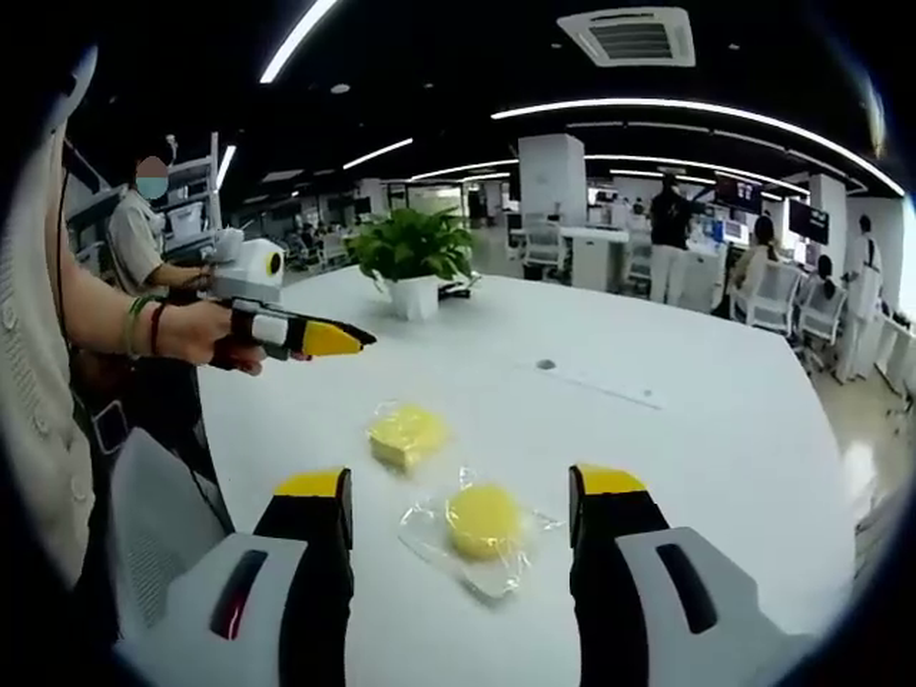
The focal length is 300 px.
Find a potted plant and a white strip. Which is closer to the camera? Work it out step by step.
Potted plant: pixel (415, 249), depth ≈ 77.8 cm
White strip: pixel (405, 142), depth ≈ 474.8 cm
Depths: 77.8 < 474.8
Closer: potted plant
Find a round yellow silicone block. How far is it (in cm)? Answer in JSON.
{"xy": [481, 514], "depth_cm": 27.1}
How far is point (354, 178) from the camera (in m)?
5.353
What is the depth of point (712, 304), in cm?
225.4
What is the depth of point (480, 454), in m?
0.395
